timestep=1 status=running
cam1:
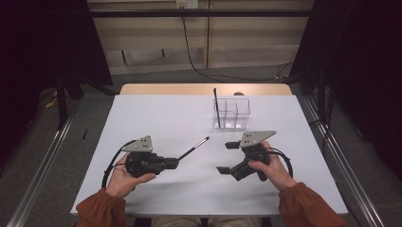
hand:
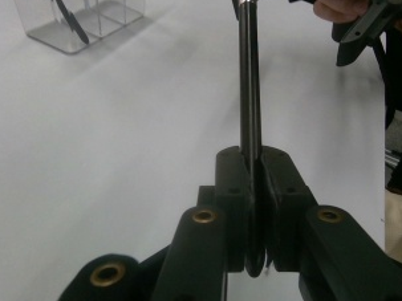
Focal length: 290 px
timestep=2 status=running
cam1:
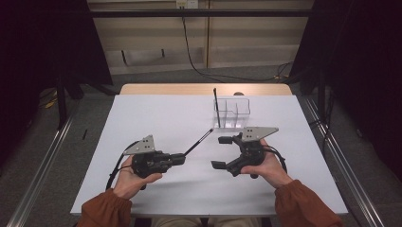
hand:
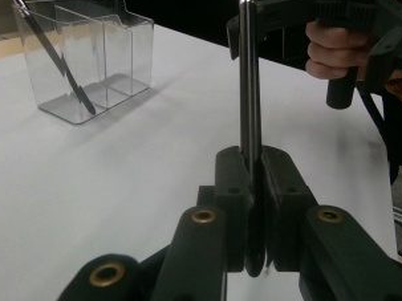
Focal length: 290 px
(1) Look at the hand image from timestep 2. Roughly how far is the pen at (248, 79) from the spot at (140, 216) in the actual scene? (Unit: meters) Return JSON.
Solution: {"answer_m": 0.149}
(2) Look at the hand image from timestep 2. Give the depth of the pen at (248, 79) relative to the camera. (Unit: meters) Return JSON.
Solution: {"answer_m": 0.110}
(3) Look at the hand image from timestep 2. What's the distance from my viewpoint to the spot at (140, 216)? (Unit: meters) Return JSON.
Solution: {"answer_m": 0.221}
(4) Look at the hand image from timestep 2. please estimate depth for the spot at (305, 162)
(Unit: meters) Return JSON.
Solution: {"answer_m": 0.307}
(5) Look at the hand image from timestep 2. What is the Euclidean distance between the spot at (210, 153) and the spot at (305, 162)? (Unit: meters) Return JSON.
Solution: {"answer_m": 0.106}
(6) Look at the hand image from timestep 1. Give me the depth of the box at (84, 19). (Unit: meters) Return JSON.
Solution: {"answer_m": 0.281}
